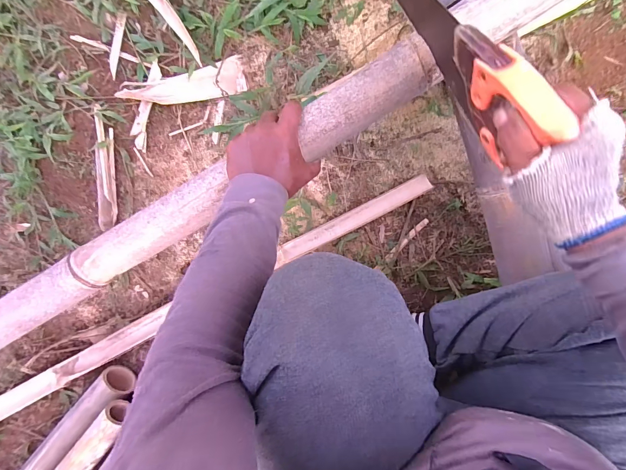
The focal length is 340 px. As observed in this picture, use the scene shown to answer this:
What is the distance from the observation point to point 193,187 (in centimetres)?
45.7

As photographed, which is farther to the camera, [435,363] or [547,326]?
[435,363]

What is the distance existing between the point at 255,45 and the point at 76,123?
361mm

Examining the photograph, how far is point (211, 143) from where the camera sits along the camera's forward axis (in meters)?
0.61

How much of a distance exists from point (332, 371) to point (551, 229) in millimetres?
228

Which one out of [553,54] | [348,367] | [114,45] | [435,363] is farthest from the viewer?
[114,45]

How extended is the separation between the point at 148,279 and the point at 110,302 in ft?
0.28

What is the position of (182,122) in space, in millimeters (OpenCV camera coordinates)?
(-241, -209, 620)

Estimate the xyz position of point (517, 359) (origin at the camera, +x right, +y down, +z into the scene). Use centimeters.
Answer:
(24.6, 15.0, 40.3)

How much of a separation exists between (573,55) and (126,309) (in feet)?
2.94

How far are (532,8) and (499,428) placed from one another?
0.45 m

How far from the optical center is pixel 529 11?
0.39 meters

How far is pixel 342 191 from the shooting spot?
1.964 feet

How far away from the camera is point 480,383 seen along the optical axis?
43.6 centimetres

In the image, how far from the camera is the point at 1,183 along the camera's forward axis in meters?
0.64

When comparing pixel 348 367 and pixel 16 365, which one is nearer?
pixel 348 367

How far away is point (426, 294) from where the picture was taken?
23.43 inches

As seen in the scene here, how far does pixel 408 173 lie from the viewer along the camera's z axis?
590 millimetres

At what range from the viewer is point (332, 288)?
9.09 inches

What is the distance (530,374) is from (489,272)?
222 mm

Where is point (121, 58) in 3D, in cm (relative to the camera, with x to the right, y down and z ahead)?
(-35.3, -32.6, 61.8)

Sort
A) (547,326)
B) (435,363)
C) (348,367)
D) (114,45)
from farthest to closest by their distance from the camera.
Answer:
(114,45), (435,363), (547,326), (348,367)

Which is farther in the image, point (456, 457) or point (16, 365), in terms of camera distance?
point (16, 365)
